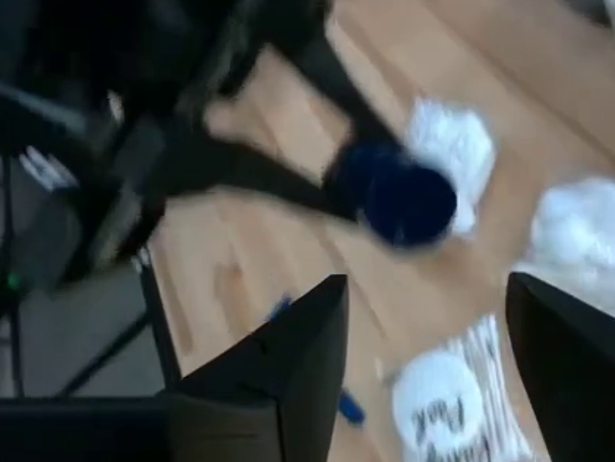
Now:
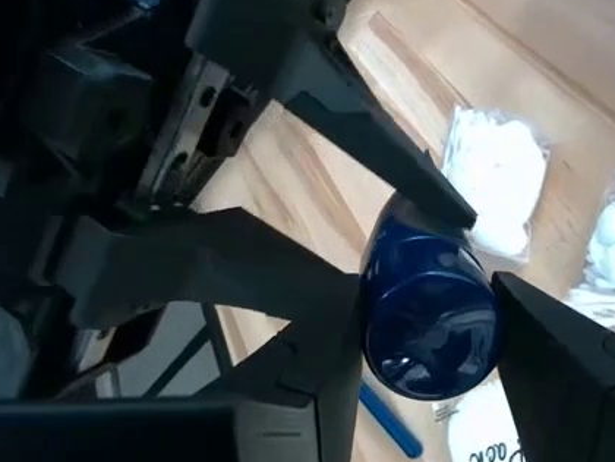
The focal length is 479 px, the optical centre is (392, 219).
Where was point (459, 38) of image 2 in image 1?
[422, 39]
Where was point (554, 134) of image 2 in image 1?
[505, 128]
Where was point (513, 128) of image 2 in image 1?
[467, 119]
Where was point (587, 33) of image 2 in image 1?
[538, 42]
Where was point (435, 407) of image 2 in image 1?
[380, 374]
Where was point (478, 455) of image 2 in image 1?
[419, 412]
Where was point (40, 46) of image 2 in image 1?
moved
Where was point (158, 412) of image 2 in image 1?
on the gripper
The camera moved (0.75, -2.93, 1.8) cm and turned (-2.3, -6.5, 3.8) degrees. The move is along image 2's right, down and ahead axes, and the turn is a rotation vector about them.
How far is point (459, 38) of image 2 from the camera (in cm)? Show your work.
Same point in image 1: (422, 39)
Lens distortion: small
Without the rotation = (422, 39) rotated by (2.3, 6.5, -3.8) degrees = (465, 11)
Disparity in y = 11 − 38 = -27 px
Pixels from centre = 11 − 219 = -208 px
Depth = (focal length × move down − pixels from centre × move ahead) / disparity = (479 × (-2.93) − (-208) × 1.8) / (-27) = (-1403.47 − (-374.4)) / (-27) = -1029.07 / (-27) = 38.1 cm
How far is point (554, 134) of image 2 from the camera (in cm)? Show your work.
Same point in image 1: (505, 128)
Lens distortion: small
Without the rotation = (505, 128) rotated by (2.3, 6.5, -3.8) degrees = (558, 95)
Disparity in y = 95 − 134 = -39 px
Pixels from centre = 95 − 219 = -124 px
Depth = (focal length × move down − pixels from centre × move ahead) / disparity = (479 × (-2.93) − (-124) × 1.8) / (-39) = (-1403.47 − (-223.2)) / (-39) = -1180.27 / (-39) = 30.3 cm
